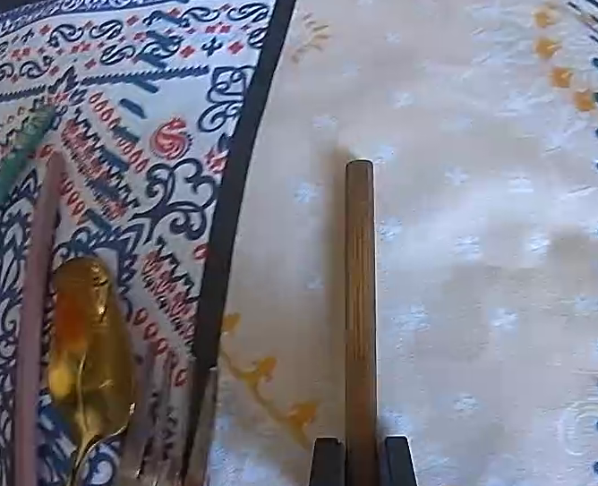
The spot at (x=234, y=27) is how far from the camera?
[A] 94 mm
[B] 174 mm
B
The spot at (x=68, y=474) is how far from the camera?
[A] 928 mm
[B] 485 mm
[C] 132 mm
[D] 253 mm
C
The spot at (x=417, y=321) is how far from the camera?
[A] 127 mm
[B] 226 mm
[C] 400 mm
[D] 710 mm
A
The spot at (x=184, y=1) is how far from the camera?
[A] 110 mm
[B] 66 mm
[C] 184 mm
C
